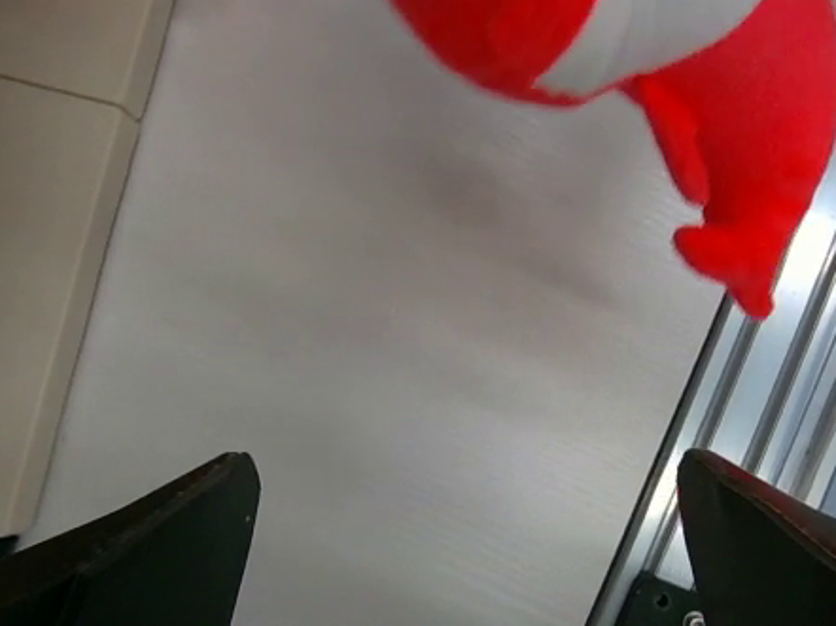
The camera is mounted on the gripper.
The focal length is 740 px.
forward reach from the gripper tips to the red toy seen at column 700, row 17	114mm
the red toy seen at column 700, row 17 sideways distance from gripper	61mm right
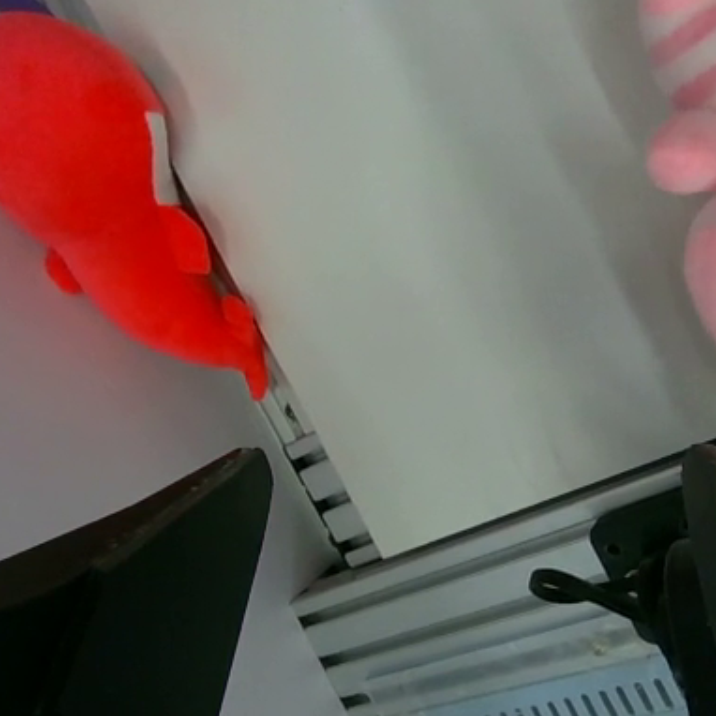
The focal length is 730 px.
forward reach from the gripper tips to the toy seen at column 53, row 119	228mm
the toy seen at column 53, row 119 sideways distance from gripper	199mm left
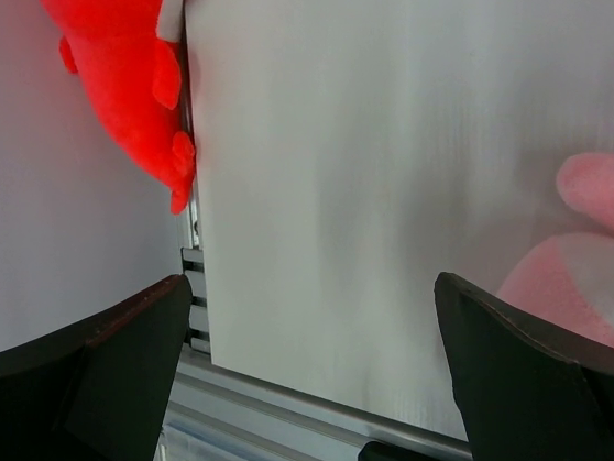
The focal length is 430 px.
forward reach from the gripper tips to the toy seen at column 118, row 13	174mm
the toy seen at column 118, row 13 sideways distance from gripper	114mm left
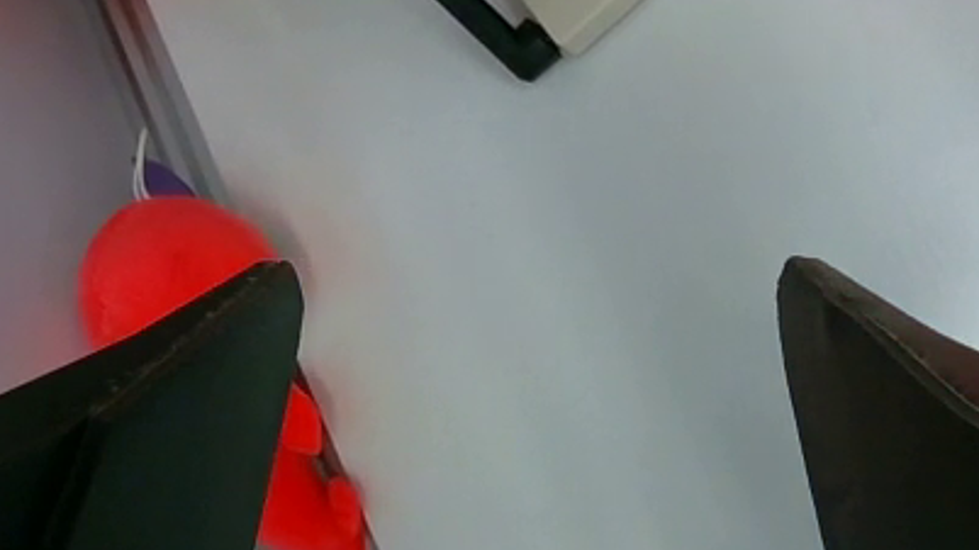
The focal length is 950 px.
forward reach from the gripper tips to the red shark toy seen at column 166, row 247	183mm
the red shark toy seen at column 166, row 247 sideways distance from gripper	179mm left
